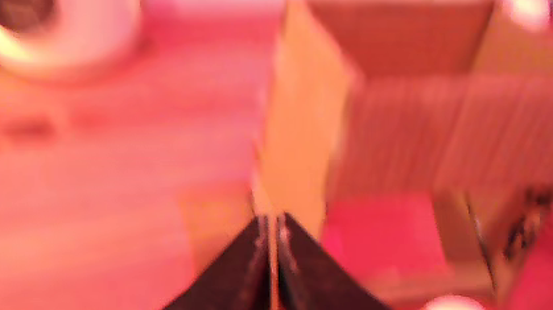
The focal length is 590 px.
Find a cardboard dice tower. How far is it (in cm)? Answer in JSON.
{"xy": [430, 125], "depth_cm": 29.1}
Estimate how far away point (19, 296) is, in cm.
35.8
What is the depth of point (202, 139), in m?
0.504
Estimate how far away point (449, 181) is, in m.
0.314
